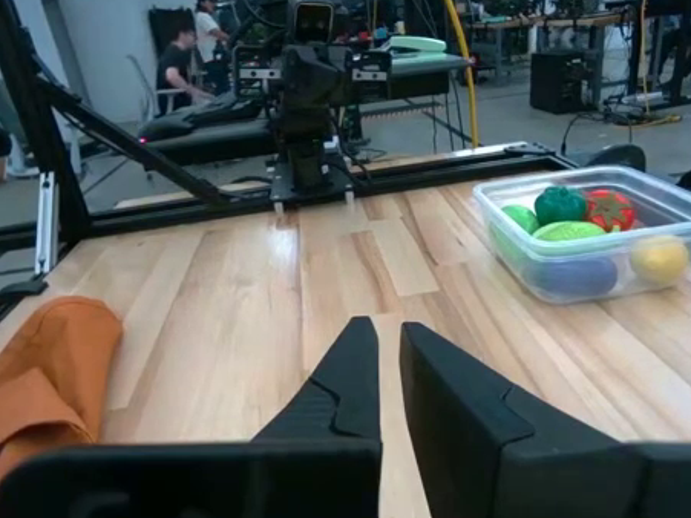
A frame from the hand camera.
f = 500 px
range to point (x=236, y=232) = 69.9 centimetres
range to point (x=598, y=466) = 4.1 centimetres
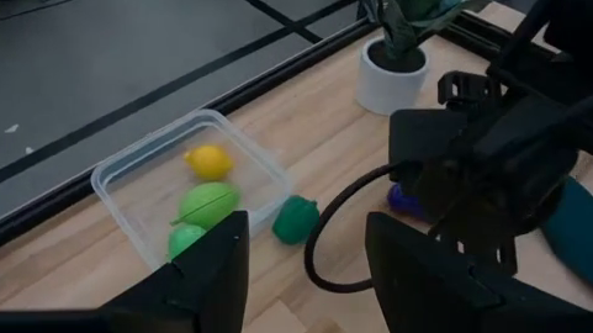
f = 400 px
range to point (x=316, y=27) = 232.3 centimetres
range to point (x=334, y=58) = 68.5 centimetres
